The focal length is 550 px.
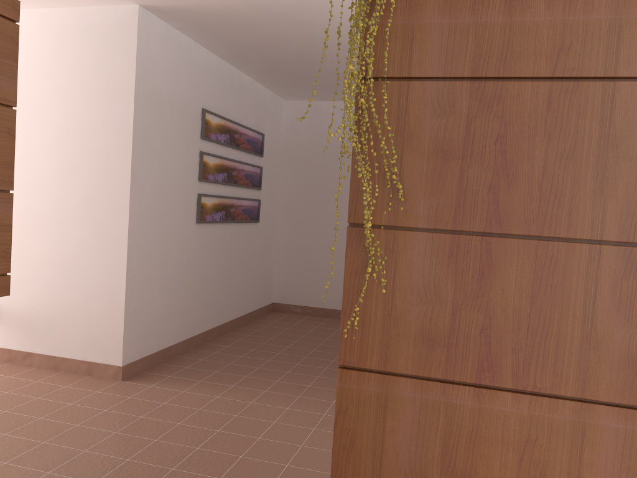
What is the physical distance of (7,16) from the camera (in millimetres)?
2173

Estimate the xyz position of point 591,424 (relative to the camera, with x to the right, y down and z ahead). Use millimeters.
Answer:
(685, 466, 1385)

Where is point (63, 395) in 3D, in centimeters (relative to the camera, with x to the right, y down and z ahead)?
(-157, 96, 339)

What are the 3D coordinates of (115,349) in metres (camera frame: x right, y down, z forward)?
(-1.38, 0.75, 3.74)

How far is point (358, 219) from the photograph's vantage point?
1.52m

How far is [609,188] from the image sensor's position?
136 cm

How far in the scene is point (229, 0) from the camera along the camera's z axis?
3.43 m

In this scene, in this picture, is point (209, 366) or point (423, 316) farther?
point (209, 366)

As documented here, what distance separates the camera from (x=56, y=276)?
3.84m

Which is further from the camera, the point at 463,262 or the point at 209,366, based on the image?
the point at 209,366

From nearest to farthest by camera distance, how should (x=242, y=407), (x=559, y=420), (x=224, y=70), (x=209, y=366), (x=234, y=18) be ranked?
(x=559, y=420) < (x=242, y=407) < (x=234, y=18) < (x=209, y=366) < (x=224, y=70)

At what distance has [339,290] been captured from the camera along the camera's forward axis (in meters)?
6.40

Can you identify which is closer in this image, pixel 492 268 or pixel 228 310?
pixel 492 268

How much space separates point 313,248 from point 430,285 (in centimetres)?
500

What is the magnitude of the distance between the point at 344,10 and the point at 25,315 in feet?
9.94

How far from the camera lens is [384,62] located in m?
1.49

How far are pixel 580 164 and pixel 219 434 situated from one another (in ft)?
7.67

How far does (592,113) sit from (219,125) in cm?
388

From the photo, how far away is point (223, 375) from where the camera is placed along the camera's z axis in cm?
399

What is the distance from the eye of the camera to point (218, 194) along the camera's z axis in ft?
16.3

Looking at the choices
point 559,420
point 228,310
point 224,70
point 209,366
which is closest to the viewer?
point 559,420

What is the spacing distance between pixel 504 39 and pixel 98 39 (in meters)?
3.11

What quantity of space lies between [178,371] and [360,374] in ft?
9.13
